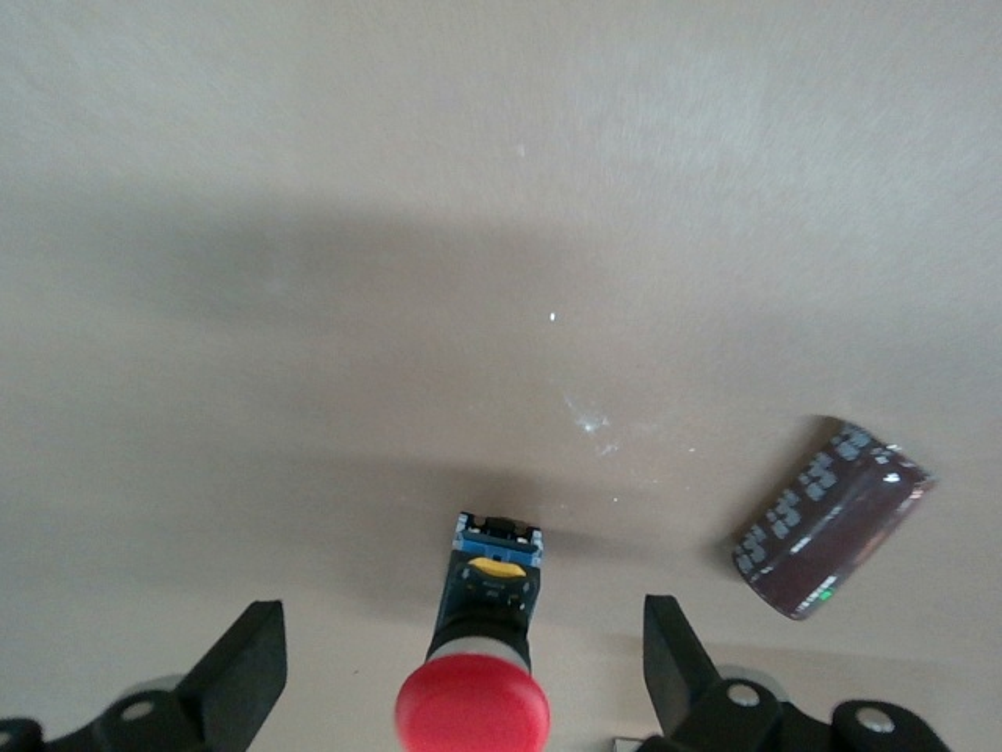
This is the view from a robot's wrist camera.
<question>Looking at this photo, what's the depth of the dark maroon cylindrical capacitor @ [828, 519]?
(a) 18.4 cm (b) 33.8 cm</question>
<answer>(a)</answer>
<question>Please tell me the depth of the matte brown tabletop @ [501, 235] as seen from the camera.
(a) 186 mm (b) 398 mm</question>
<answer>(a)</answer>
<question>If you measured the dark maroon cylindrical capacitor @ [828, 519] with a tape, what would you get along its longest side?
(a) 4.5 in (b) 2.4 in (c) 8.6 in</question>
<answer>(b)</answer>
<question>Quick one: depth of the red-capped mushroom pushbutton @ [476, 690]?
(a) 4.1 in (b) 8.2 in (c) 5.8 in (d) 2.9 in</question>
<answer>(c)</answer>
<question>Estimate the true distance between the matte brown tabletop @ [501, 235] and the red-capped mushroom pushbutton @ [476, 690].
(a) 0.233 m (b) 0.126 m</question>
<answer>(b)</answer>
